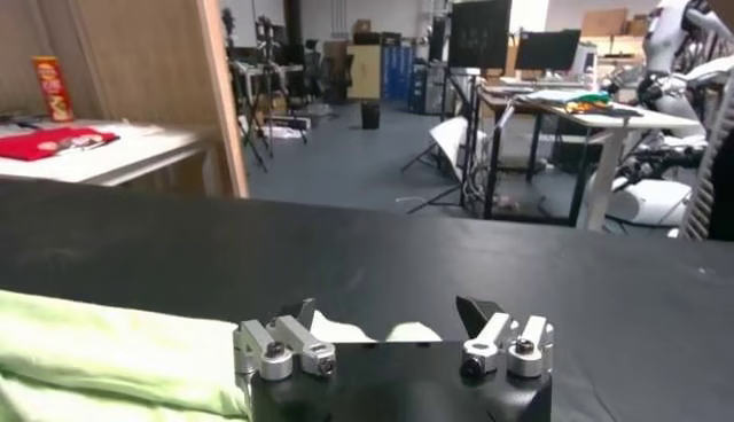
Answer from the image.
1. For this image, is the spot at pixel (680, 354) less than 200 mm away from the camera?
no
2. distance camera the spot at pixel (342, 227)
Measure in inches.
about 20.8 in
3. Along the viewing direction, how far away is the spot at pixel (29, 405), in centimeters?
about 25.6 cm
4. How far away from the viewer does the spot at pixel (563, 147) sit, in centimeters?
about 354.0 cm
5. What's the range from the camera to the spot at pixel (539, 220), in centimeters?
about 239.6 cm
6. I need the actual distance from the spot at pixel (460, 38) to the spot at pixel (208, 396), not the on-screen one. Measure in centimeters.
about 213.1 cm
